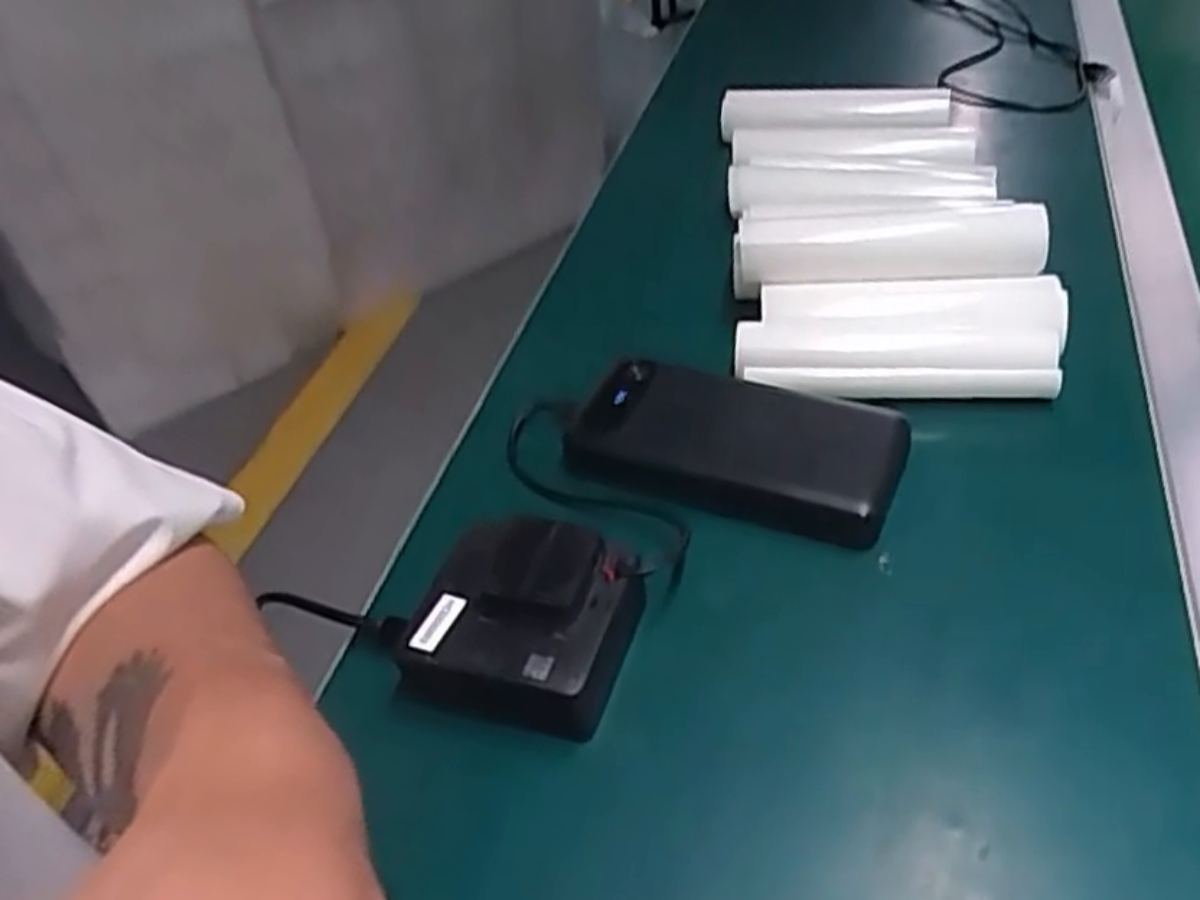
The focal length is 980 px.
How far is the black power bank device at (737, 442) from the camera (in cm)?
47.5
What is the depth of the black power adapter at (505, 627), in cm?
38.1
